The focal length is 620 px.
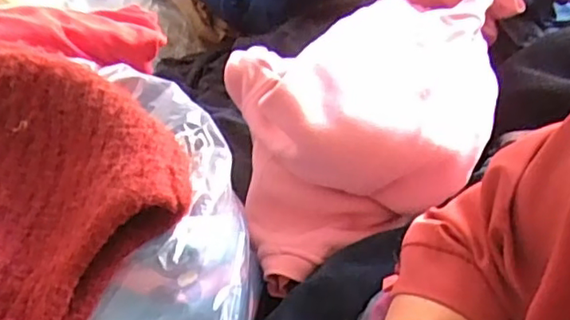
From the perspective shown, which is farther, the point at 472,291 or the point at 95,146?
the point at 95,146

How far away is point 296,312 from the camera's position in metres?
0.534

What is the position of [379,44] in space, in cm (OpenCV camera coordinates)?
(9.3, -11.4, 60.6)

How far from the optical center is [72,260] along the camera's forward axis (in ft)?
1.204

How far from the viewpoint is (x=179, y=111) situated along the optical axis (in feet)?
1.610

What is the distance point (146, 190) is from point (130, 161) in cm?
2.7

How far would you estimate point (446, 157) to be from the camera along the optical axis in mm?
529

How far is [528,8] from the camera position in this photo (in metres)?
0.695

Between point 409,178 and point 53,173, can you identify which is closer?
point 53,173

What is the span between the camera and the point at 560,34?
686 millimetres

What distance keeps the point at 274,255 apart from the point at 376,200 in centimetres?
11.0

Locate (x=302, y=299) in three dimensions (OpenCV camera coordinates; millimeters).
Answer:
(15, 121, 537)

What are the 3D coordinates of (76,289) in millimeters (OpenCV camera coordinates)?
(-125, 78, 375)

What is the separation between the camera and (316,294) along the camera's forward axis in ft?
1.770

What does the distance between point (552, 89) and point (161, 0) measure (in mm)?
518

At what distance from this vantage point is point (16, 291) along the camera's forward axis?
0.379 metres

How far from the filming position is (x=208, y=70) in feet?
2.557

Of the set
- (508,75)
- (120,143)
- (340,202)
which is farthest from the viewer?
(508,75)

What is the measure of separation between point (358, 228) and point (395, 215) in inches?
1.48

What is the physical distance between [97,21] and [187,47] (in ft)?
0.829

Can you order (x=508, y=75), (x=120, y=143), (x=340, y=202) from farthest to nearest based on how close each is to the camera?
(x=508, y=75), (x=340, y=202), (x=120, y=143)

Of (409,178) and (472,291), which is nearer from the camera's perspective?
(472,291)

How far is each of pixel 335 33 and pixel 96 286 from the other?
349mm
